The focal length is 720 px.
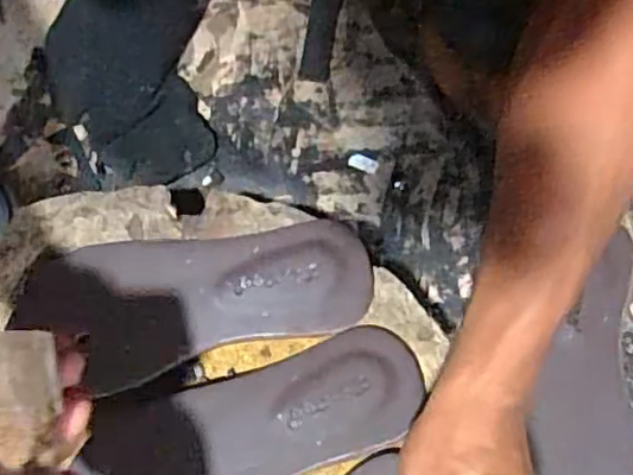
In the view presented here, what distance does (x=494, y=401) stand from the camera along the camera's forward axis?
1.138 ft

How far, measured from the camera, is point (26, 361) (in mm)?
273

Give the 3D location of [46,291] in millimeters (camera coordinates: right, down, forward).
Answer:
(-171, 34, 451)

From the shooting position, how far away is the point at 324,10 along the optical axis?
60.1 centimetres

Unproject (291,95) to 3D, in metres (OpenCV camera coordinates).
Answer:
(-0.020, -0.115, 0.580)

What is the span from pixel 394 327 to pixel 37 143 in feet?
1.067

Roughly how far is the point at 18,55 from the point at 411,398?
42.2 cm

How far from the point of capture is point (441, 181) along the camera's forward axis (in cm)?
56.0

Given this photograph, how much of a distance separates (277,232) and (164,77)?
20.5cm

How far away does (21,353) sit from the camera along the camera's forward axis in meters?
0.273

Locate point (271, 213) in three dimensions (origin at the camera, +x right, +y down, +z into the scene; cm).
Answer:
(-3.0, -1.6, 46.8)

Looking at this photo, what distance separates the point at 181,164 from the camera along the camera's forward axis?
21.97 inches

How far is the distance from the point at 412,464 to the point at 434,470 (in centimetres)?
1.3

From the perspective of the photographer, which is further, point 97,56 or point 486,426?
point 97,56

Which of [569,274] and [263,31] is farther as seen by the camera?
[263,31]

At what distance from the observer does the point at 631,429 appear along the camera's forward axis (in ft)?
1.636

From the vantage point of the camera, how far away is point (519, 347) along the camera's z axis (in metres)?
0.348

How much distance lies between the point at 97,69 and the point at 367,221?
0.819ft

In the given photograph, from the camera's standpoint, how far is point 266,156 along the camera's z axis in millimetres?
561

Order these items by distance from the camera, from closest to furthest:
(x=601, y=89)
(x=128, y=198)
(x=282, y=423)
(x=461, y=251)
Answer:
(x=601, y=89) → (x=282, y=423) → (x=128, y=198) → (x=461, y=251)

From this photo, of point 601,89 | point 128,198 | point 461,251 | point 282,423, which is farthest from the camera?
point 461,251

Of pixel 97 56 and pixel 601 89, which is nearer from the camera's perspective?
pixel 601 89

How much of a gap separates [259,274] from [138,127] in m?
0.198
